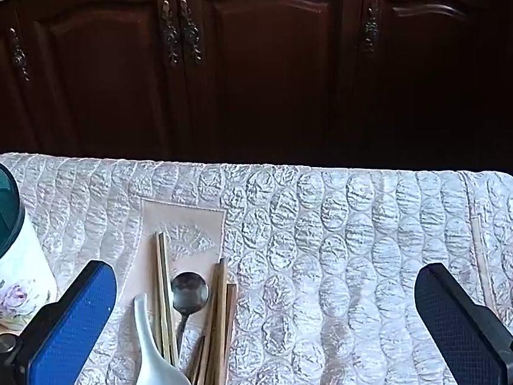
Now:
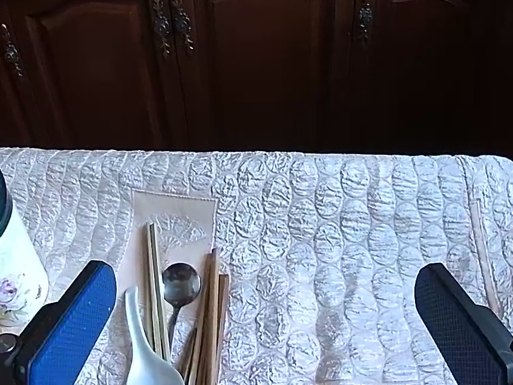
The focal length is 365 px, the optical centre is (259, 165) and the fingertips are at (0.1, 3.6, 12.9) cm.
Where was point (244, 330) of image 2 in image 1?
[250, 338]
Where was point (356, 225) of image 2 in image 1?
[360, 238]
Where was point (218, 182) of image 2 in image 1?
[227, 194]
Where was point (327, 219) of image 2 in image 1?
[332, 232]
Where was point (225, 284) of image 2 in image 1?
[232, 294]
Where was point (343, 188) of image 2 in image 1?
[348, 202]
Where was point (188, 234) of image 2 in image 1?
[196, 243]
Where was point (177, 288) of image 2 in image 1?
[186, 296]
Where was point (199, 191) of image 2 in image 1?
[208, 202]
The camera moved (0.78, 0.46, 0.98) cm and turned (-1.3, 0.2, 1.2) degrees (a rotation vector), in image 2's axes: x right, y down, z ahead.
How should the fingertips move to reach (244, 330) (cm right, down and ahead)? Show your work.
In image 1: (250, 338)
Lens distortion: too large to triangulate
Estimated depth ≈ 30.0 cm
Right of the camera ≈ -1.4 cm
Down from the camera ≈ 14.6 cm
From the fingertips = (right, down, depth) − fingertips = (-1.4, 14.6, 30.0) − (0.1, 3.6, 12.9) = (-1.5, 11.0, 17.1) cm
If I closed now, would that point be between the fingertips? no
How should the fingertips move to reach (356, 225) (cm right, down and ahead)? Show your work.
In image 1: (360, 238)
Lens distortion: small
Without the rotation = (360, 238) rotated by (1.3, -0.2, -1.2) degrees = (360, 227)
Parallax in x = 360 − 356 = 4 px, too small to triangulate
Estimated depth ≈ 36.4 cm
Right of the camera ≈ 10.0 cm
Down from the camera ≈ 6.2 cm
From the fingertips = (right, down, depth) − fingertips = (10.0, 6.2, 36.4) − (0.1, 3.6, 12.9) = (9.9, 2.6, 23.5) cm
If I closed now, would that point be between the fingertips? no
